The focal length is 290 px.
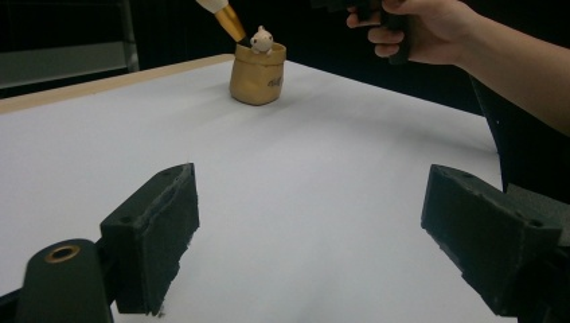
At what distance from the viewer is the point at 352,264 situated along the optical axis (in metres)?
0.22

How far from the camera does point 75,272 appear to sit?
5.4cm

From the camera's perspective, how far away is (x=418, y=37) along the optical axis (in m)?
0.37

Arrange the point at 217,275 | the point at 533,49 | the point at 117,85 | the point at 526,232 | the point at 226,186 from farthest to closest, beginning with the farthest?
the point at 117,85, the point at 533,49, the point at 226,186, the point at 217,275, the point at 526,232

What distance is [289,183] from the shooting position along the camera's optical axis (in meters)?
0.29

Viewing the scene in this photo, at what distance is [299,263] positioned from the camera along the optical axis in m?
0.21

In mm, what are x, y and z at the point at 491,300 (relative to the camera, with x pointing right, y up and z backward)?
(54, -36, -76)

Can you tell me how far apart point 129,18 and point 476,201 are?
1.99 m

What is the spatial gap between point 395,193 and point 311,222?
0.353 feet

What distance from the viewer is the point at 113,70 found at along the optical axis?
5.883 feet

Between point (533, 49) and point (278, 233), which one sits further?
point (533, 49)

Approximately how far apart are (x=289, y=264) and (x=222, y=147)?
0.17 m

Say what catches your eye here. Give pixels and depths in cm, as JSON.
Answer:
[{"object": "cup", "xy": [257, 72], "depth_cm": 40.6}]

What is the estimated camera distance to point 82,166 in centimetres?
26.7

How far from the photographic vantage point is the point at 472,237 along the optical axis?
0.08m

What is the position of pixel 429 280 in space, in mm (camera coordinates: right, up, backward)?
(108, -88, -216)

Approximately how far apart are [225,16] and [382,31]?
205 millimetres

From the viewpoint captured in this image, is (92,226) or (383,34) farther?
(383,34)
